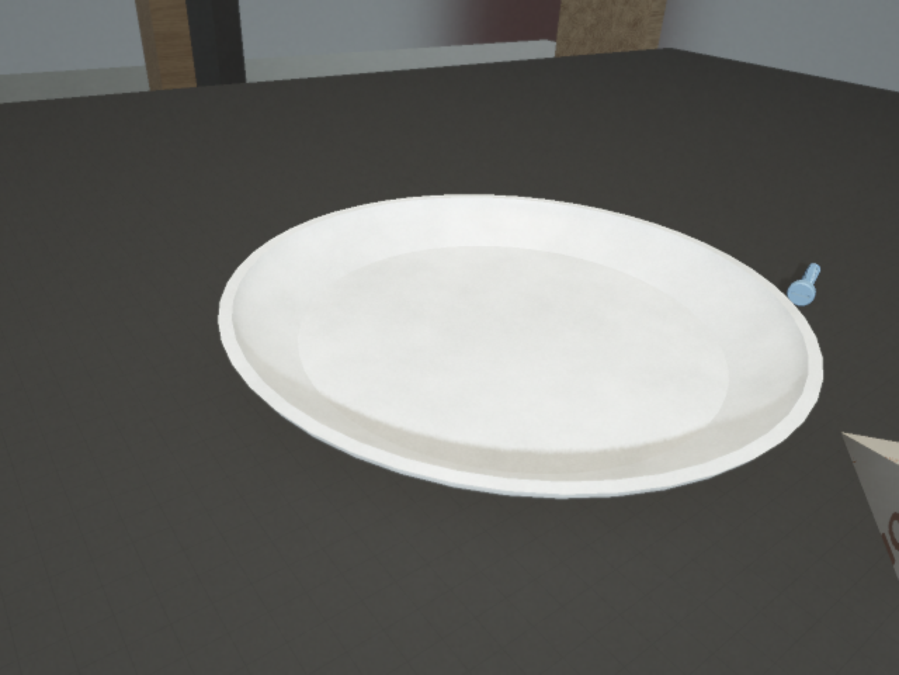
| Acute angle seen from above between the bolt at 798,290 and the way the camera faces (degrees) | 32 |
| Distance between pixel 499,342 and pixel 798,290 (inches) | 5.9 |
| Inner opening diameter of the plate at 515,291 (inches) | 8.2 |
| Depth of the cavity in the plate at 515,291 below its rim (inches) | 0.7 |
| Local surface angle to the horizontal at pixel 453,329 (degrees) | 0 |
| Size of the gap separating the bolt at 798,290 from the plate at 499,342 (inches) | 1.4 |
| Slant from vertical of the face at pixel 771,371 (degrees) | 54 |
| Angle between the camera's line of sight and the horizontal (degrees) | 31 |
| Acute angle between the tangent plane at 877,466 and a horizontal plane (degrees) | 90 |
